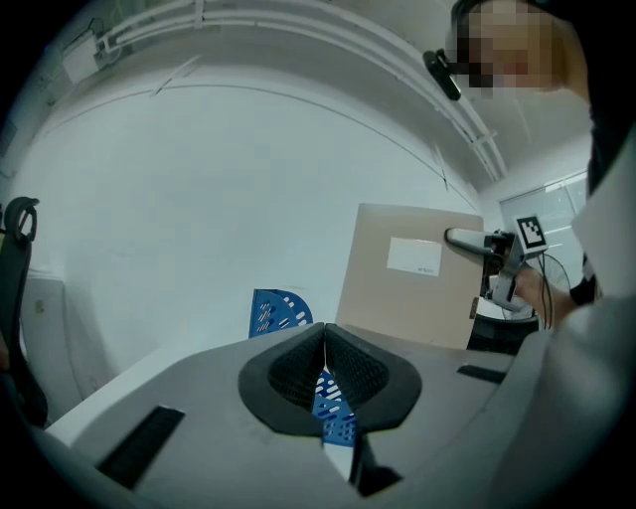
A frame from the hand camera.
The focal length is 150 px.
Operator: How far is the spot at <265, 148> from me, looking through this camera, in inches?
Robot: 22.9
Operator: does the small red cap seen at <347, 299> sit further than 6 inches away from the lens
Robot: not in the image
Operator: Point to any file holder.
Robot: <276, 311>
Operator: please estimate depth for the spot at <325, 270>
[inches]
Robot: 23.6
